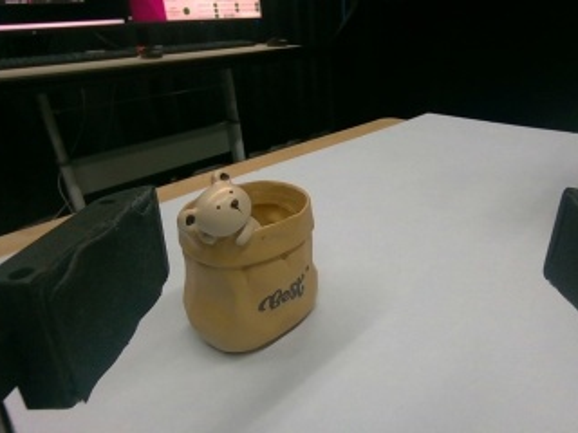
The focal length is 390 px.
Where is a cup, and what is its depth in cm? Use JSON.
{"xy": [248, 271], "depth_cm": 20.7}
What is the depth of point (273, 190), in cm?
26.0
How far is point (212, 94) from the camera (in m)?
2.079
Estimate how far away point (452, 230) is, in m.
0.352
